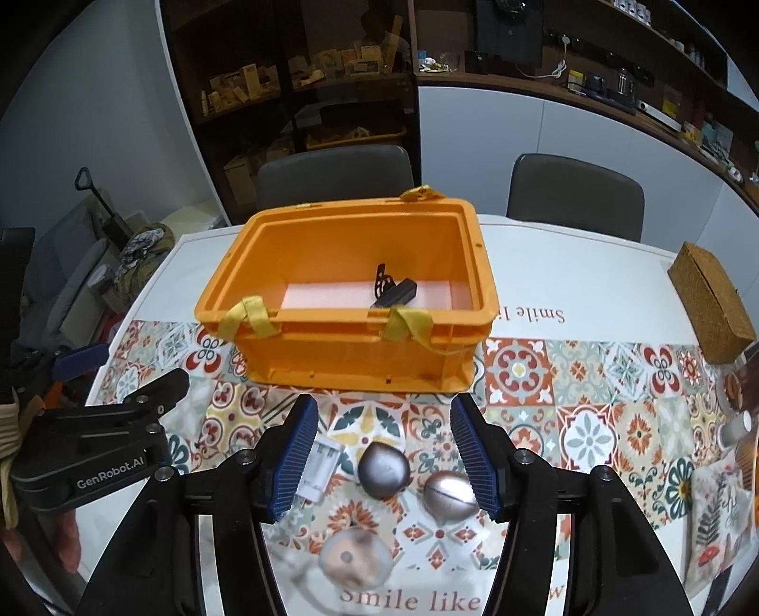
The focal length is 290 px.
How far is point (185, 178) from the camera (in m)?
1.233
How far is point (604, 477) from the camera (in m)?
0.061
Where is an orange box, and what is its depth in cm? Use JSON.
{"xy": [322, 343], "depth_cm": 27.8}
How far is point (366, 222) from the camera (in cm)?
35.6
